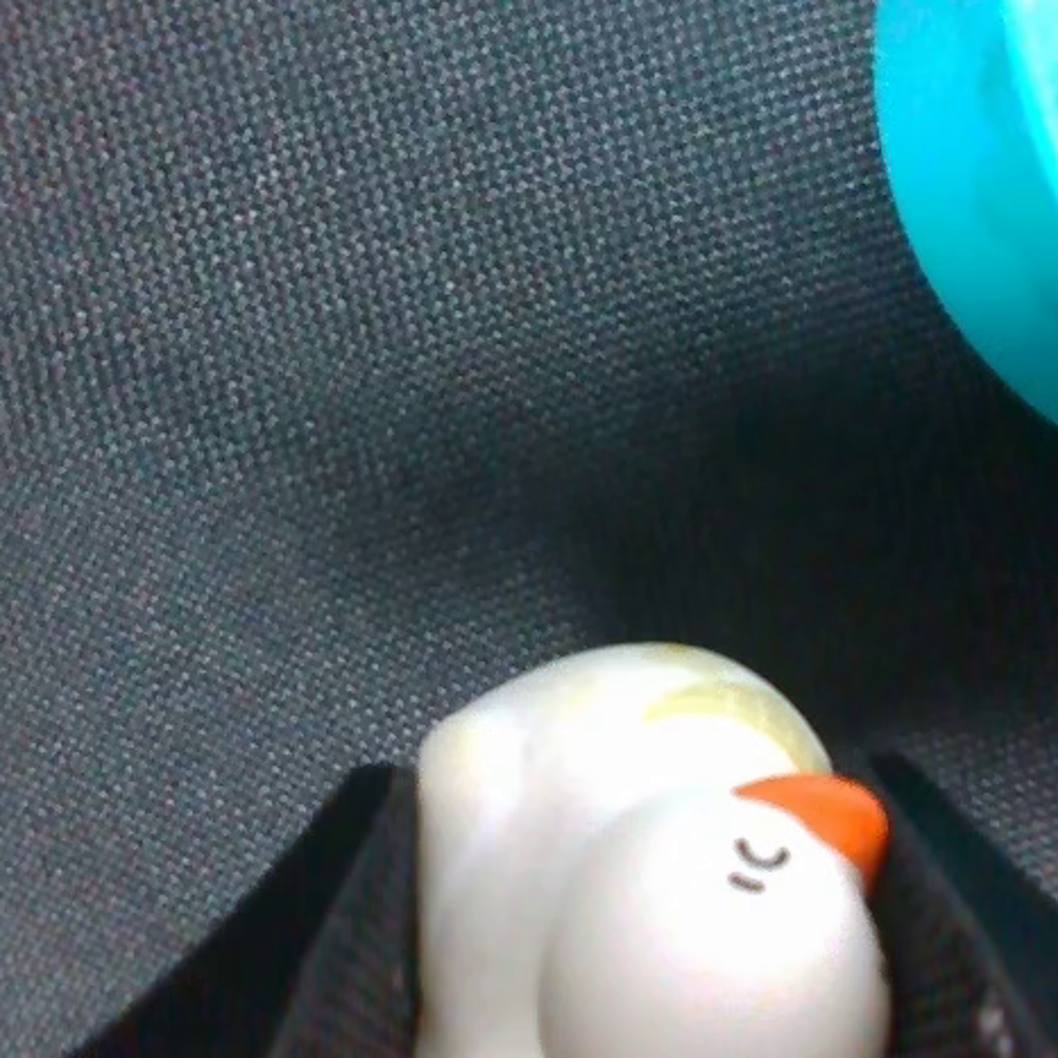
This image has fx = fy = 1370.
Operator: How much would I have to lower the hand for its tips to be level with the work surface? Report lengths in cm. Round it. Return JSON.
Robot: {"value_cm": 5}
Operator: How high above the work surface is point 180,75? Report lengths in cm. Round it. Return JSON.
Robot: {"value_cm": 0}
